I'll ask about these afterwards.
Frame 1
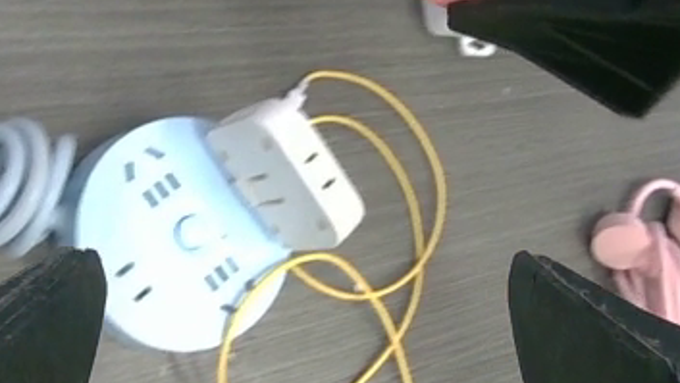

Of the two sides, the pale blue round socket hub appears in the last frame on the left.
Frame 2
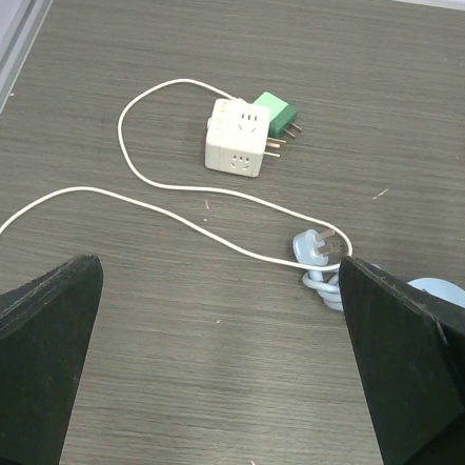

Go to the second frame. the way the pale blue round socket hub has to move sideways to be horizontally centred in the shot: left.
